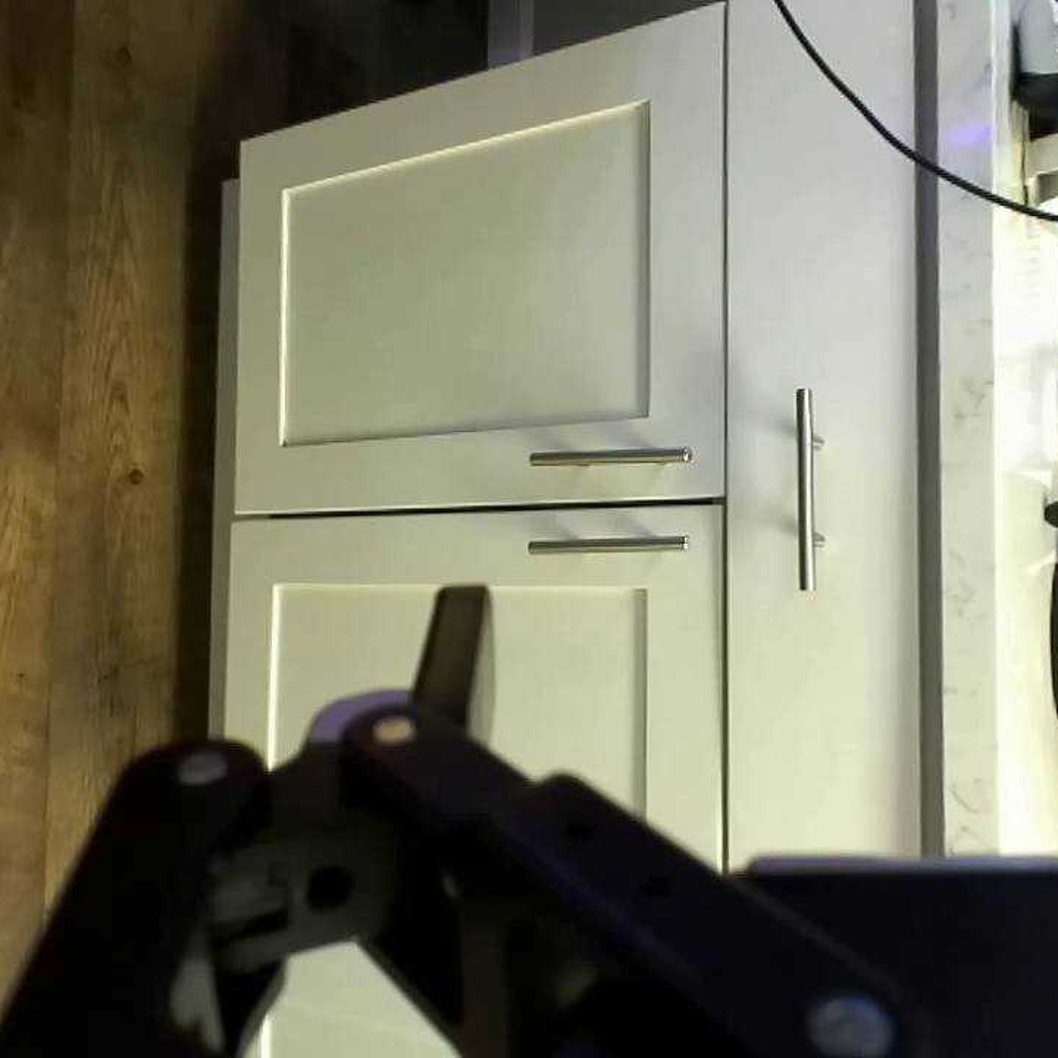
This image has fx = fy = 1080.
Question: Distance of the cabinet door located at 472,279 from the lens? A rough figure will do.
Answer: About 104 cm

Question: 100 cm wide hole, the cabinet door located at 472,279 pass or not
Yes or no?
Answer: Yes

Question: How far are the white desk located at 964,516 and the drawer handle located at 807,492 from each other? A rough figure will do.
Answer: About 11 cm

